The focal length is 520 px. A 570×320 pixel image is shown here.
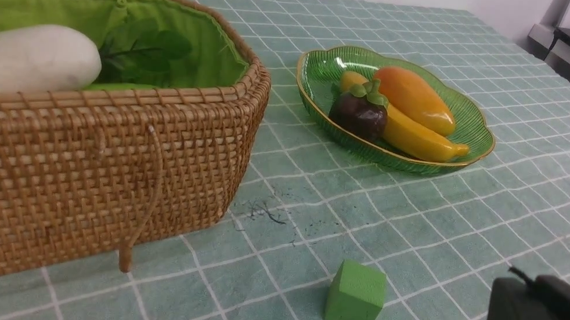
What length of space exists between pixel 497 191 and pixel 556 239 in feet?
0.269

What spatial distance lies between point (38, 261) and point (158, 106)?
0.135 m

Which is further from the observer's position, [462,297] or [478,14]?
[478,14]

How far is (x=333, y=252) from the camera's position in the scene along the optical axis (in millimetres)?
442

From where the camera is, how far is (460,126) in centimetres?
65.0

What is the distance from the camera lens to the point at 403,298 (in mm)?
419

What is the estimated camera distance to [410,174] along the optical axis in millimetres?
563

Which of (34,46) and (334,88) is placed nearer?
(34,46)

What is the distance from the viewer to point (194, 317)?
368 millimetres

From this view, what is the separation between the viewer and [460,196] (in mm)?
560

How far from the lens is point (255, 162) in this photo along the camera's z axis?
50.8 cm

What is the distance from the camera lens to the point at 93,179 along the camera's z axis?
1.093ft

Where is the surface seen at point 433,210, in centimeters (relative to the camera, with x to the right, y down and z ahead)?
(15.2, 5.2, 52.6)

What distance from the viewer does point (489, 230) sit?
1.714 feet

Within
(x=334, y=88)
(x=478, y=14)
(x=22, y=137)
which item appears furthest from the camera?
(x=478, y=14)

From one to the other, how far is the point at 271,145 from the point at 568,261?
325 mm

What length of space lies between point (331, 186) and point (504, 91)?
0.470m

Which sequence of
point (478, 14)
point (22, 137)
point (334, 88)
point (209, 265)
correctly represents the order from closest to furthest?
point (22, 137) < point (209, 265) < point (334, 88) < point (478, 14)

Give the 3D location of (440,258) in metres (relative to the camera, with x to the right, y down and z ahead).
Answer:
(0.143, 0.091, 0.469)

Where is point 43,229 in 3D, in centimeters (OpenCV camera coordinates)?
(-15.0, 4.4, 33.8)

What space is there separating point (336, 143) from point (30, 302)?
0.331 metres

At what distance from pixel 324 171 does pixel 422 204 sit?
0.107 m

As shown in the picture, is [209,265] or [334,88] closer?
[209,265]
